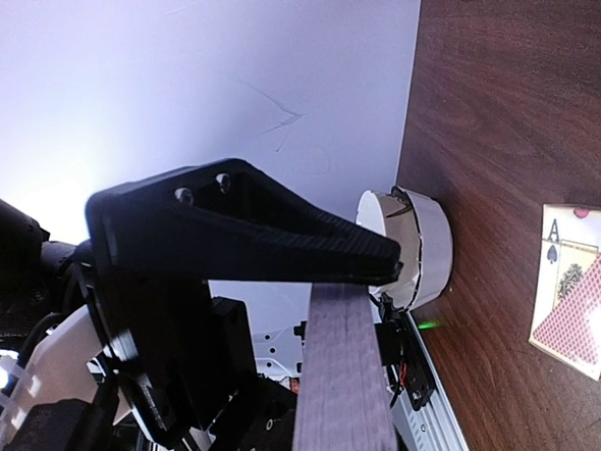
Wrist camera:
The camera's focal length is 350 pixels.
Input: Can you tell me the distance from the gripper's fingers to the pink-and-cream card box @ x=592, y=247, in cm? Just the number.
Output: 15.8
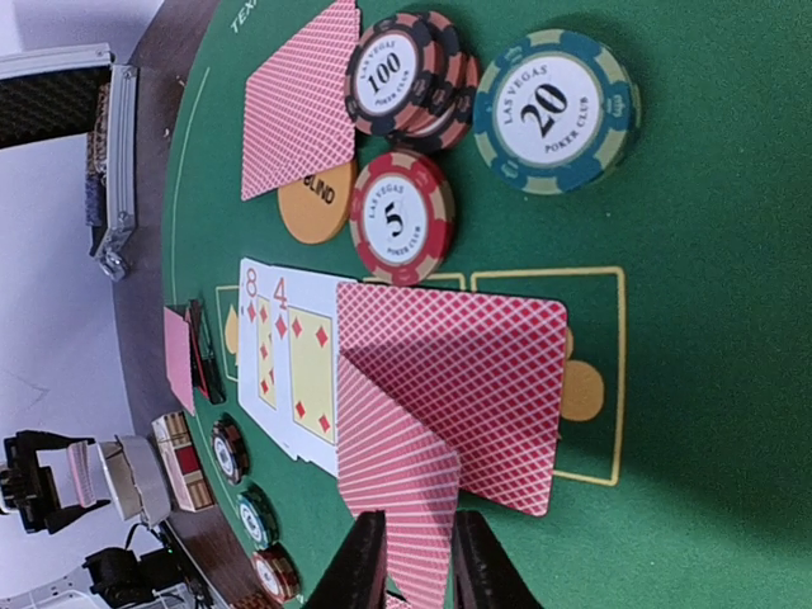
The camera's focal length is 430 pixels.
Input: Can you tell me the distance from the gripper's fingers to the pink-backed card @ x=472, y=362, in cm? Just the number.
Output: 5.0
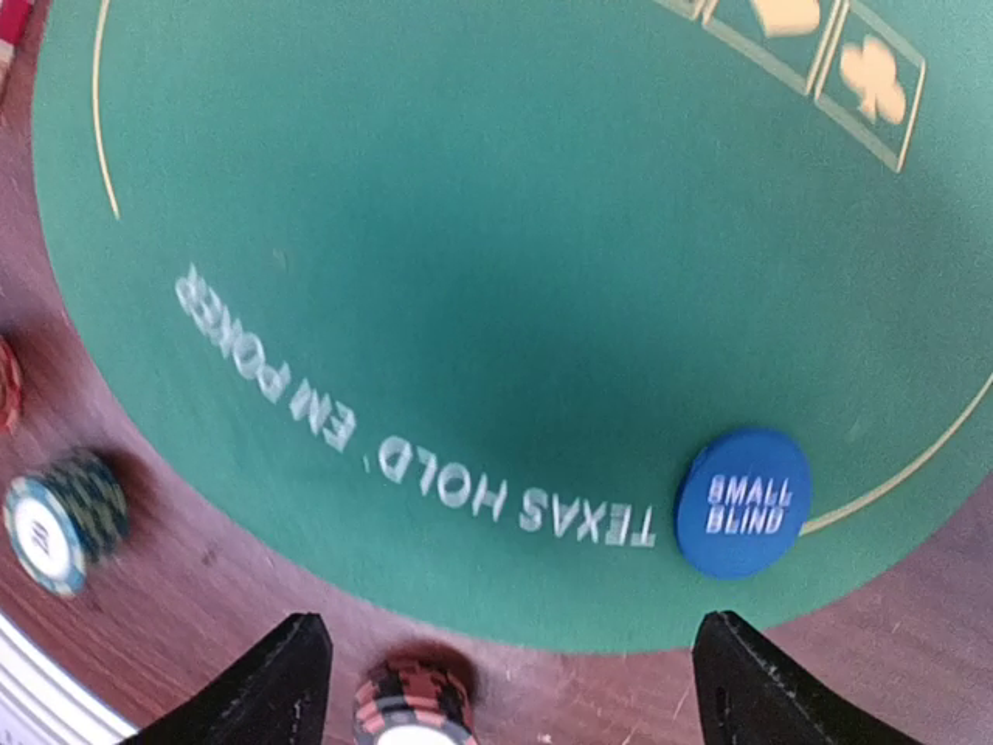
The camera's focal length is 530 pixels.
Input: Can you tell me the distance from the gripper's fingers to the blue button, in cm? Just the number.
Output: 9.2
